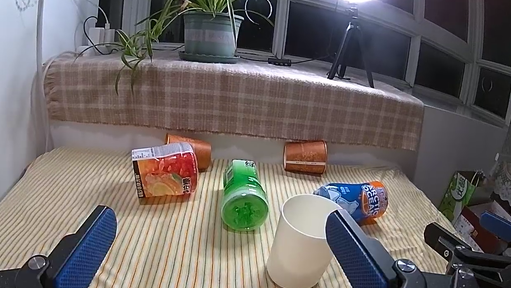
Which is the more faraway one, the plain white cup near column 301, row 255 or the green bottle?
The green bottle.
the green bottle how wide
Approx. 5.7 centimetres.
